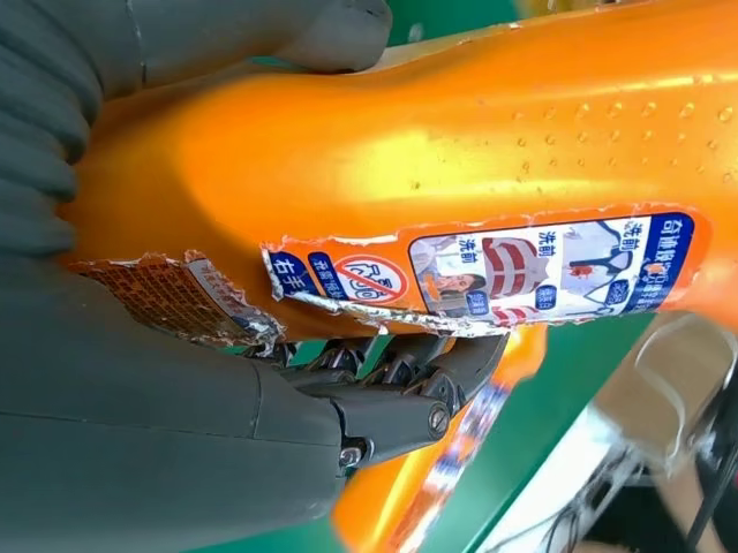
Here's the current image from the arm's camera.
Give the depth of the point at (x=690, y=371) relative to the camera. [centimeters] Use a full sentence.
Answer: The estimated depth of the point at (x=690, y=371) from the camera is 62.2 centimeters.
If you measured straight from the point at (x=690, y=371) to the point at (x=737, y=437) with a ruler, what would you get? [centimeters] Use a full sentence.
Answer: As the crow flies, the point at (x=690, y=371) to the point at (x=737, y=437) is 9.4 centimeters.
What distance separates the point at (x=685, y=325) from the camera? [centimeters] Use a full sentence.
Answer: The z-distance from the camera to the point at (x=685, y=325) is 64.8 centimeters.
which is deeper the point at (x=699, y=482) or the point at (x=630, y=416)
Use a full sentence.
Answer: Between the point at (x=699, y=482) and the point at (x=630, y=416), the object deeper in the scene is the point at (x=699, y=482).
